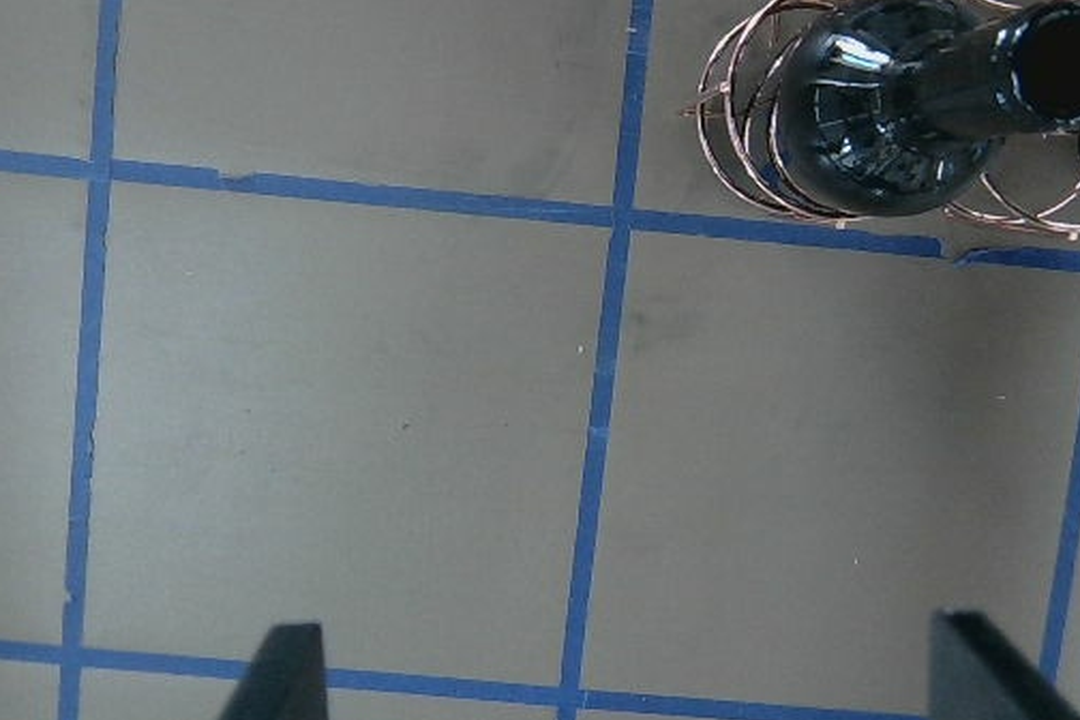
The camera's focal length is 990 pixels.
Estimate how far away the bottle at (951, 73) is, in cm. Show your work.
True span ≈ 6.0 cm
Edges: (951, 1), (951, 200)
Span in pixels = 200 − 1 = 199 px
Distance from the camera = focal length × true span / span in pixels = 990 × 6.0 / 199 = 29.8 cm
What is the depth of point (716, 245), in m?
0.470
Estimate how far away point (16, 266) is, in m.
0.465
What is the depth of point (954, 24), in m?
0.295
